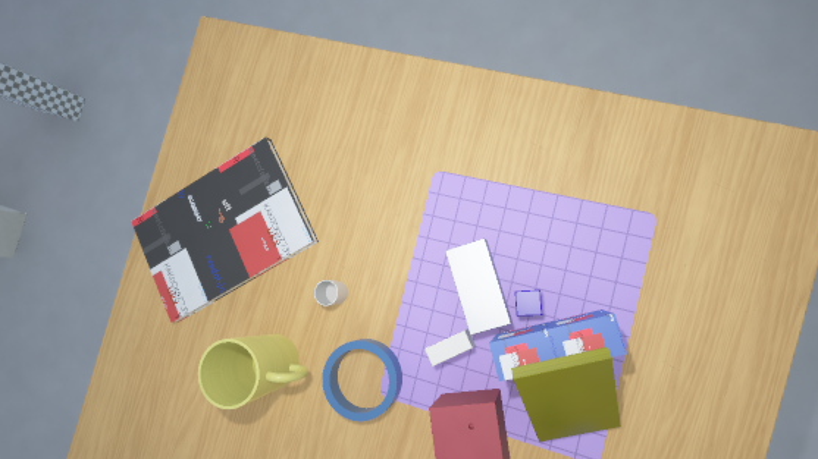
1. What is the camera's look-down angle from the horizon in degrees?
73
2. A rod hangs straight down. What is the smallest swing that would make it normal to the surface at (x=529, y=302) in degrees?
0
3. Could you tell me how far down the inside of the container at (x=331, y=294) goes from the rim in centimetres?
2.9
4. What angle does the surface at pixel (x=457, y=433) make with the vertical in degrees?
90
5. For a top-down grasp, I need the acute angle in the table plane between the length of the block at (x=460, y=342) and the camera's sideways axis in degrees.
25
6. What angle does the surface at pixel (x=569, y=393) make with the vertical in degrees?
40
